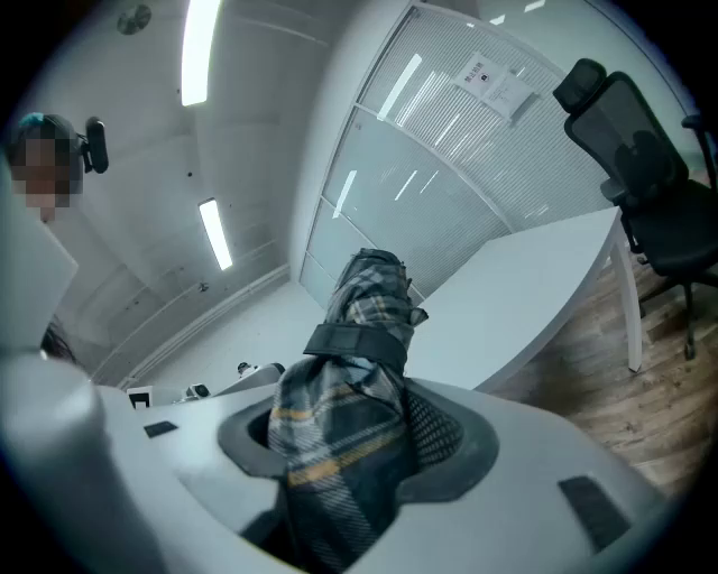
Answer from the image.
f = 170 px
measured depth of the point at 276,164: 190 cm
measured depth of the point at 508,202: 86 cm
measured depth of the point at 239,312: 272 cm
